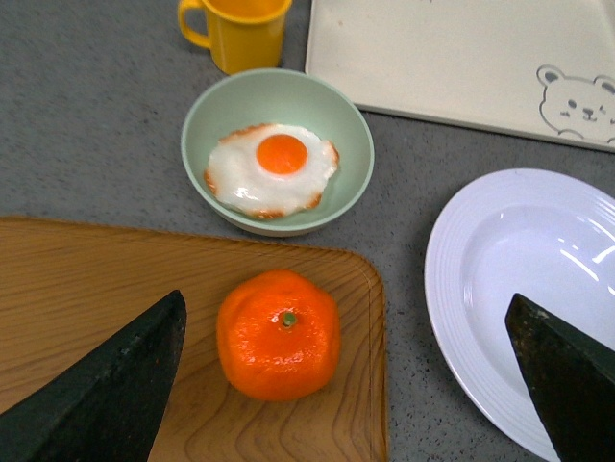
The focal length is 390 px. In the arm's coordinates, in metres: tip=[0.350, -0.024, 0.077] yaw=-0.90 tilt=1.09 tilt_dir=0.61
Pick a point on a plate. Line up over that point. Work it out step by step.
Plate: at (528, 231)
Where the gripper would land: (297, 393)
Offset right in the image ≈ 0.197 m
Offset up in the image ≈ 0.139 m
Image right, in the arm's axes = (cos(yaw), sin(yaw)) = (cos(-0.90), sin(-0.90)) = (0.622, -0.783)
Image up, in the arm's axes = (-sin(yaw), cos(yaw)) = (0.783, 0.622)
Move = offset right × image right + offset up × image up = 0.197 × (0.622, -0.783) + 0.139 × (0.783, 0.622) = (0.231, -0.068) m
Goal = tip + move = (0.350, -0.024) + (0.231, -0.068) = (0.581, -0.092) m
Distance to move = √(0.231² + (-0.068)²) = 0.241 m
Lined up already (within 0.02 m)? 0.241 ≥ 0.02, so no
